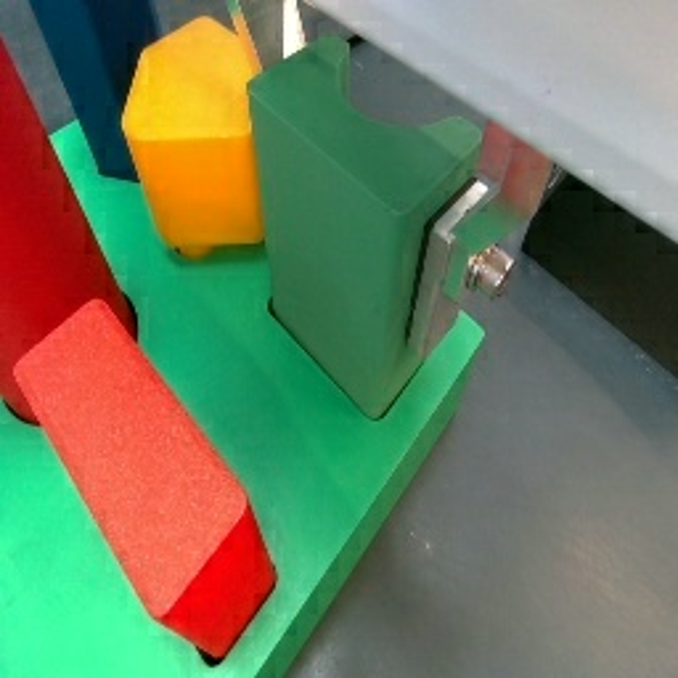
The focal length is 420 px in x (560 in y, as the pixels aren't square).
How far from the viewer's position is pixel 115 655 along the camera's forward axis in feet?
0.381

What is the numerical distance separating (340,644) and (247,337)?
0.099m

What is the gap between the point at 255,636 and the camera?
0.393 ft

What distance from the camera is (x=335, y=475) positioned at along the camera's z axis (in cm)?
14.2

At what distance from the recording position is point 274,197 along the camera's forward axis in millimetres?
132

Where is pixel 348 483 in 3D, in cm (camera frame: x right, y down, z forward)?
(0.6, 3.6, 14.0)

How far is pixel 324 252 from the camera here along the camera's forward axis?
125 mm

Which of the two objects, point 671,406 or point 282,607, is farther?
point 671,406

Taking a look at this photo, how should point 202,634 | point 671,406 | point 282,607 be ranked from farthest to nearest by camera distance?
point 671,406
point 282,607
point 202,634

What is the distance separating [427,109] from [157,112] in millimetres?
241

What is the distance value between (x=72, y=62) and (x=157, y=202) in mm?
61

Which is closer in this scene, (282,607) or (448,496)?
(282,607)

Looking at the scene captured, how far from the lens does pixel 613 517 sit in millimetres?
185

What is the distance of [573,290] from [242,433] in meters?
0.204

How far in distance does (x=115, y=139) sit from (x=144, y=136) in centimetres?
6.2

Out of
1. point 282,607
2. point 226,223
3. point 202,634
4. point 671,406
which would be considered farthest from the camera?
point 671,406

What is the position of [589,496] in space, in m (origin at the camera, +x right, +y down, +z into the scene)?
(0.119, 0.054, 0.189)

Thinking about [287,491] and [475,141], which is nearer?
[475,141]

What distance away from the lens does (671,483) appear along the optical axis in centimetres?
19.2

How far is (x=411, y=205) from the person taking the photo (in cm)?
9.8

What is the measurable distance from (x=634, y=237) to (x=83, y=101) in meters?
0.262

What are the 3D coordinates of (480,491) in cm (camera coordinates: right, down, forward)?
(6.9, 5.2, 19.1)

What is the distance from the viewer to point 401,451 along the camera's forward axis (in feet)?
0.480
